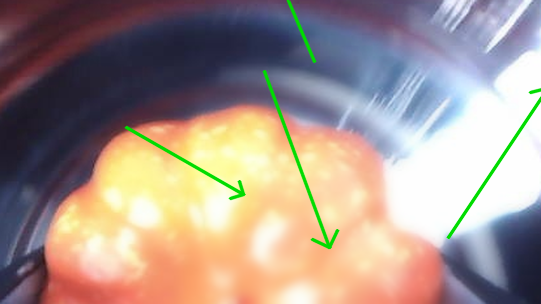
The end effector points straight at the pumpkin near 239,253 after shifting 0.0 in right and 0.7 in up.
